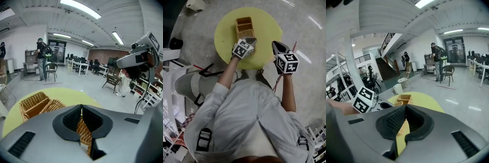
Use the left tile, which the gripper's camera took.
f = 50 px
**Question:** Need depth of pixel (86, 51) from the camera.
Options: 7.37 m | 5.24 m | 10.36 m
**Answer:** 5.24 m

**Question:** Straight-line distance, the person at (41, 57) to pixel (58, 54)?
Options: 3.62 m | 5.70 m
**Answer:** 3.62 m

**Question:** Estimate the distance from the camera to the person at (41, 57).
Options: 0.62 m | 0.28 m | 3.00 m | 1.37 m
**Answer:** 1.37 m

